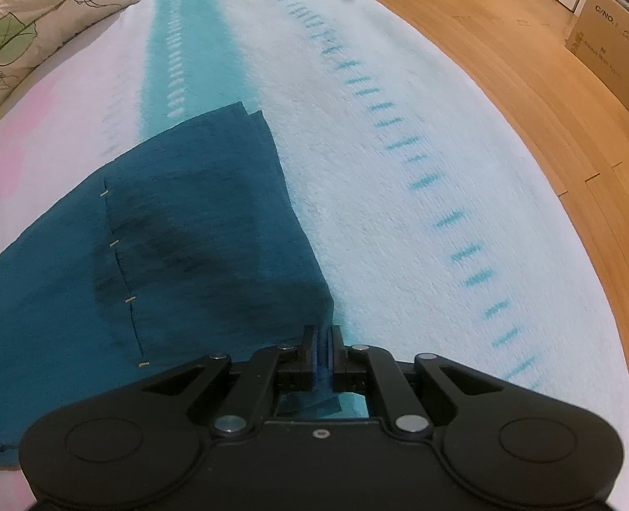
What's the depth of pixel <366, 72> in this frame?
22.4 centimeters.

What's the spatial distance between pixel <403, 162> and pixel <242, 327>?
13.9 centimeters.

How far off is pixel <305, 166> from pixel <526, 318>?
16.5 centimeters.

How much more distant from the viewpoint is pixel <403, 162> than pixel <160, 382>?
11.8 centimeters.

Would you say pixel <305, 166> is behind pixel <435, 344>, depth-wise, from the camera's view?
Yes.

Not the pixel distance, the real one: how far is pixel <366, 72> from pixel <160, 382>?
25.4 centimeters.

